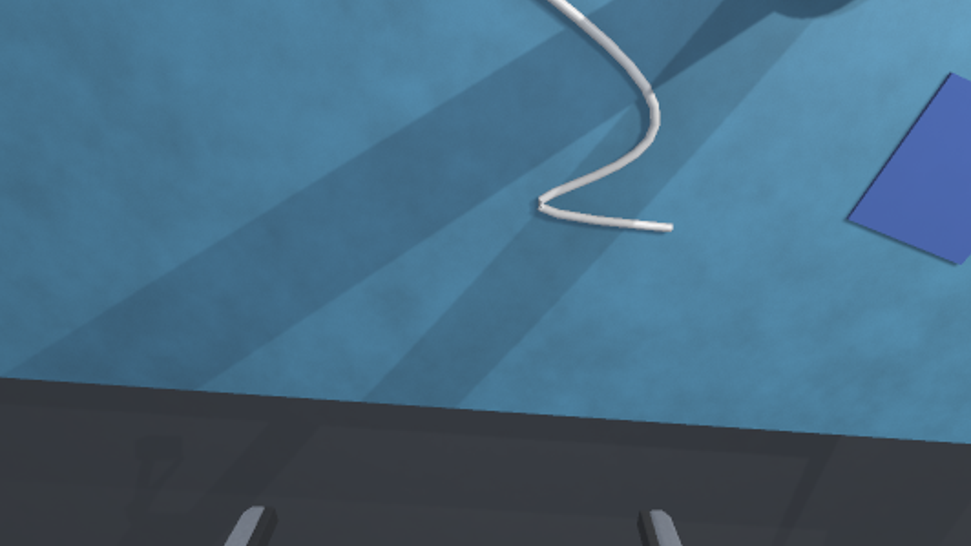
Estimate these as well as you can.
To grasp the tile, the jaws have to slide right.
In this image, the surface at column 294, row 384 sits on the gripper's left.
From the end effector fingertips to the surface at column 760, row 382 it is 41.7 centimeters.
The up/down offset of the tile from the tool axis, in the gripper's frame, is 0.2 centimeters up.
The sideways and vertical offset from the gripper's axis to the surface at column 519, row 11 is 2.0 centimeters right and 10.2 centimeters up.
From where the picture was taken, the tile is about 37.3 centimeters away.
